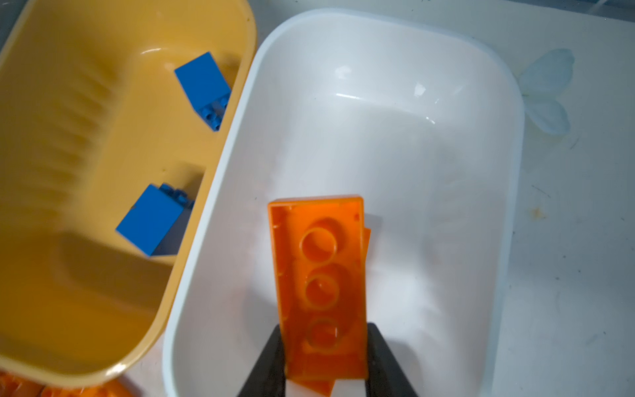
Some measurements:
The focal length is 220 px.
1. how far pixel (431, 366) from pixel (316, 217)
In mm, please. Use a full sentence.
The distance from pixel (431, 366) to pixel (316, 217) is 139 millimeters.
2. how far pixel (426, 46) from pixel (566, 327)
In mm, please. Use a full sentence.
The distance from pixel (426, 46) to pixel (566, 327) is 223 millimeters.
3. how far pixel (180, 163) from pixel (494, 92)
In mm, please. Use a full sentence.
The distance from pixel (180, 163) to pixel (494, 92) is 243 millimeters.
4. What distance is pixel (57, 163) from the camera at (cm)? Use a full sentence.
Pixel (57, 163) has a depth from the camera of 18.1 centimeters.
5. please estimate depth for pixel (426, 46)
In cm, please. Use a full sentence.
The camera is separated from pixel (426, 46) by 14.5 centimeters.
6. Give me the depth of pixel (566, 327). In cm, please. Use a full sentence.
From where the picture was taken, pixel (566, 327) is about 17.3 centimeters away.
